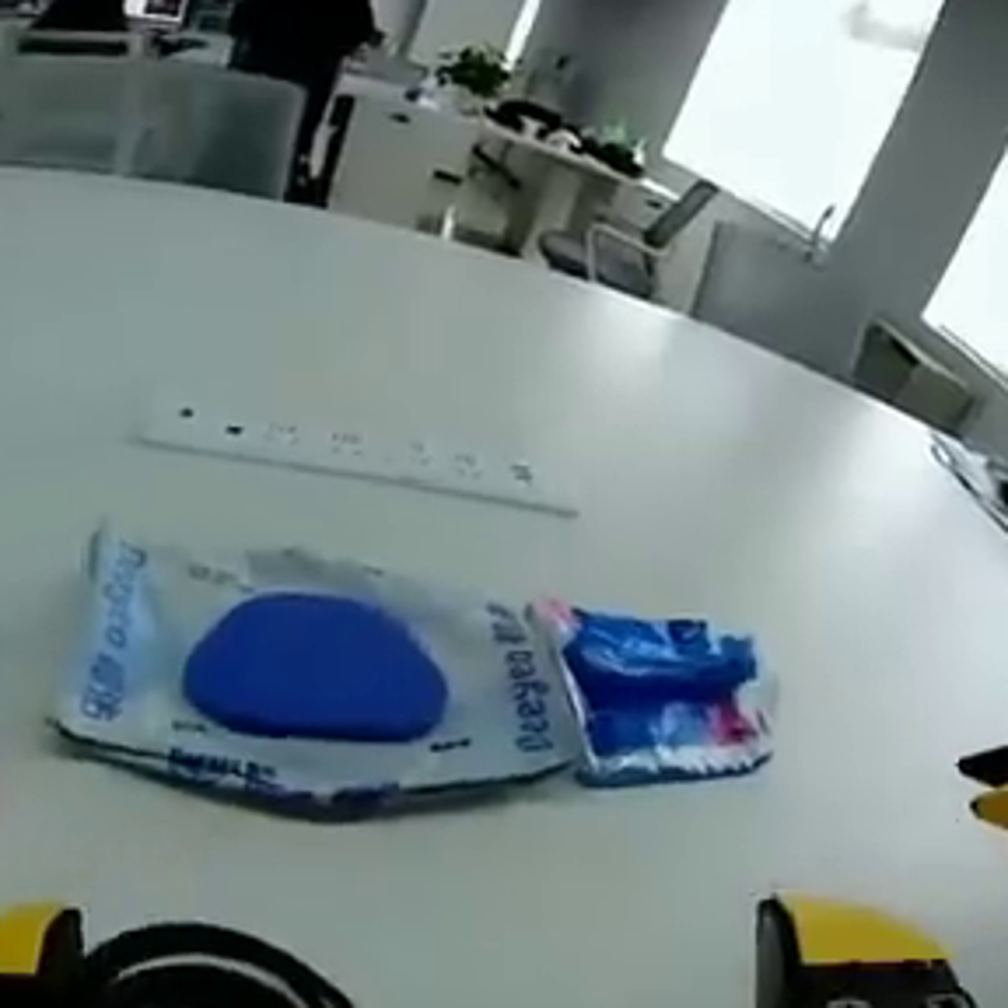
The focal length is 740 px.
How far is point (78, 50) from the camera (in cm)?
156.4
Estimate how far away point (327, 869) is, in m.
0.255
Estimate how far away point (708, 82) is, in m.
3.336
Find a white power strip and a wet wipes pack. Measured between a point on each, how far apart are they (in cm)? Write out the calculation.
White power strip: pixel (183, 421), depth ≈ 42.7 cm
Wet wipes pack: pixel (295, 680), depth ≈ 29.7 cm
Offset in the image plane ≈ 16.7 cm
Depth offset = 42.7 − 29.7 = 13.0 cm
Straight-line distance = √(offset in the image plane² + depth offset²) = √(16.7² + 13.0²) = 21.2 cm
